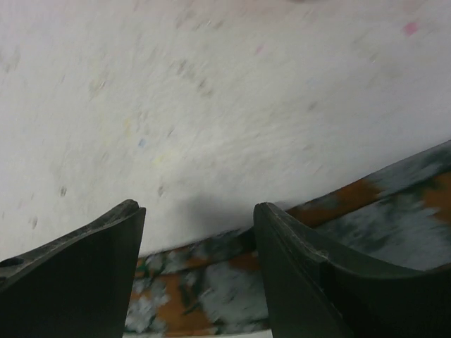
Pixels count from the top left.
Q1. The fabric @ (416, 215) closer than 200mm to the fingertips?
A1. Yes

